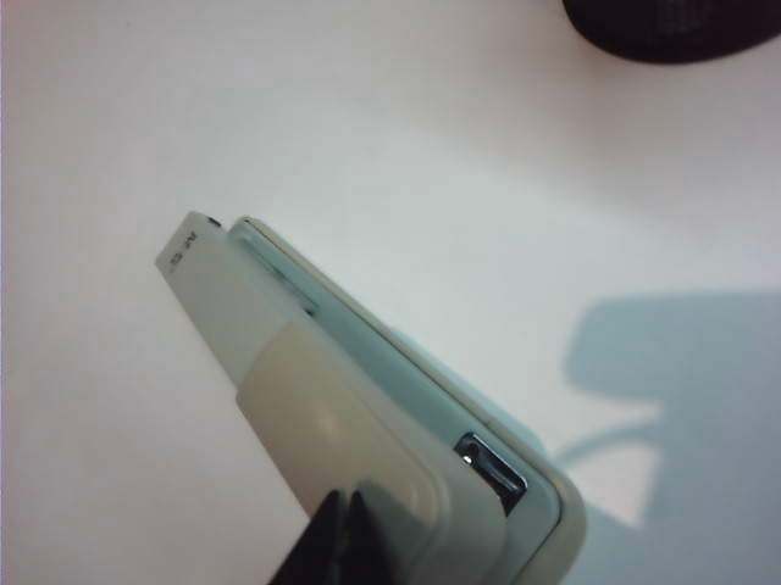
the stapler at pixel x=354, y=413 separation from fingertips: 2.7 centimetres.
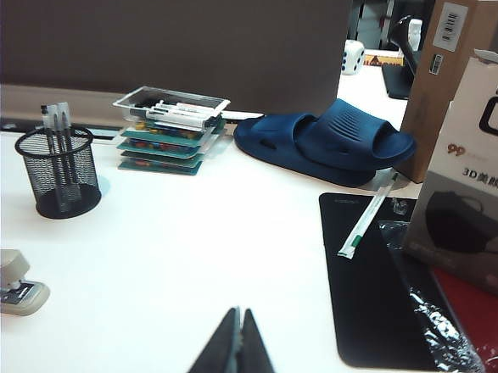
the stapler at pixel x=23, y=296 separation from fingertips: 40.2 centimetres.
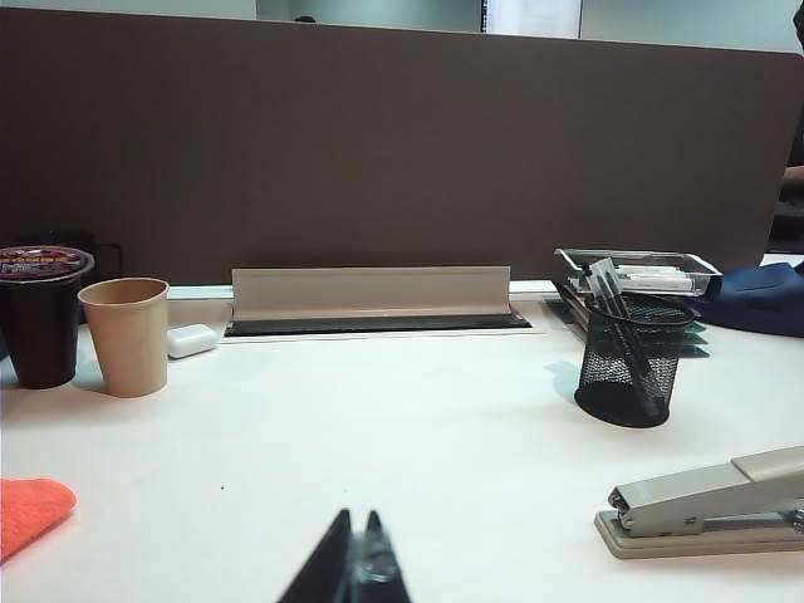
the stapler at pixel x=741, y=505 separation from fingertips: 34.8 centimetres.
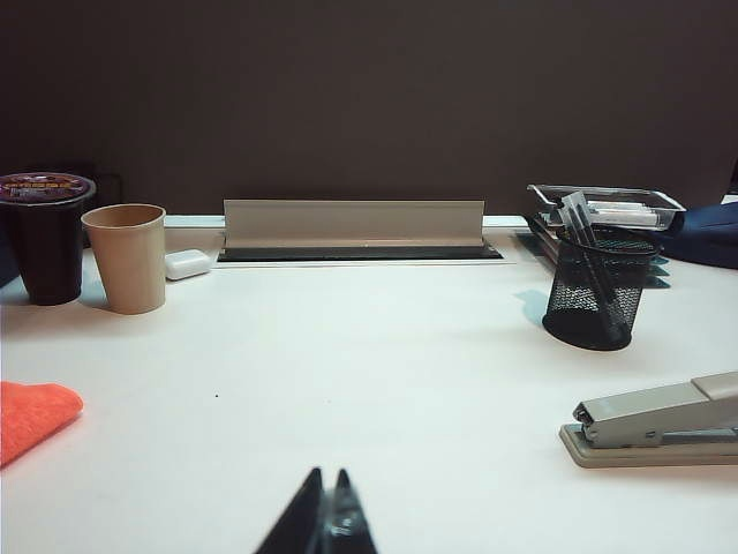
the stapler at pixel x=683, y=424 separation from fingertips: 33.6 centimetres.
